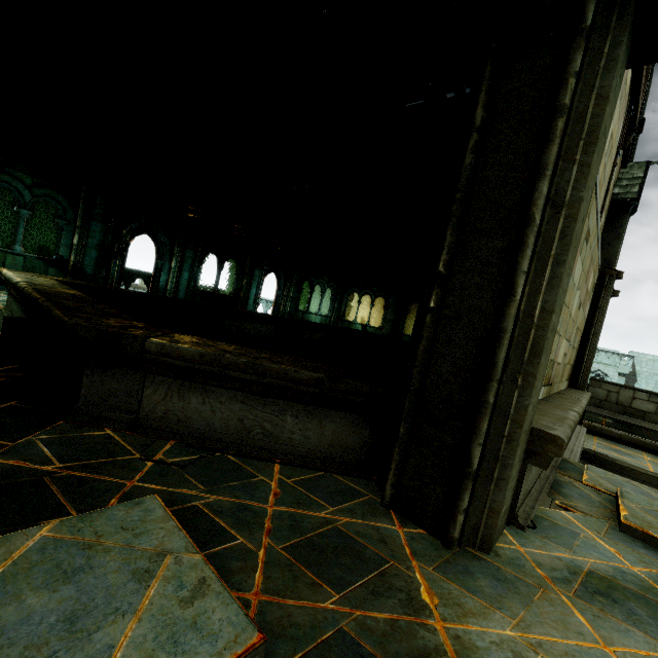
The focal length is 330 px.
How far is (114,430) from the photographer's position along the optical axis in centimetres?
284

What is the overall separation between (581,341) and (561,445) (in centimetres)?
723

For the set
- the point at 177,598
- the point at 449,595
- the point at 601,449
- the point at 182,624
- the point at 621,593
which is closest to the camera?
the point at 182,624

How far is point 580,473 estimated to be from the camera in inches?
176

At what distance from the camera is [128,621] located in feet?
4.04

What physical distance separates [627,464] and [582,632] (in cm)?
781

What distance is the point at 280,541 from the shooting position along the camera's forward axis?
6.46 ft

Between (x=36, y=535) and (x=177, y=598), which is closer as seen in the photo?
(x=177, y=598)

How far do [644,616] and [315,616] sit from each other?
6.91ft

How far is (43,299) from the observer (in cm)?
368

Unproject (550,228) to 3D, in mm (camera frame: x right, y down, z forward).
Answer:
(1477, -668, 2193)

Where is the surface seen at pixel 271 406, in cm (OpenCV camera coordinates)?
(-53, 72, 305)

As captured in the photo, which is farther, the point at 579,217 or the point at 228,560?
the point at 579,217

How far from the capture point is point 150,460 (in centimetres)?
248

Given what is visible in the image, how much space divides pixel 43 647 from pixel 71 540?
1.65ft

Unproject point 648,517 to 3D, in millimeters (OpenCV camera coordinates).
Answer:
(3116, 1841, 3211)

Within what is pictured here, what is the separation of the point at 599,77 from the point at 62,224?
43.2 feet

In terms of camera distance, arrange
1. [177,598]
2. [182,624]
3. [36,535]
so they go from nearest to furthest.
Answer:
[182,624], [177,598], [36,535]

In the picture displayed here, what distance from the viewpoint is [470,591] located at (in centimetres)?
191

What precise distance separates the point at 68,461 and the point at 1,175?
445 inches

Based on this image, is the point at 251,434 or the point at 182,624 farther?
the point at 251,434

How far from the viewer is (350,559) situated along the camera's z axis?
195 cm

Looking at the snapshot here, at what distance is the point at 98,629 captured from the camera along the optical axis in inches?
46.5
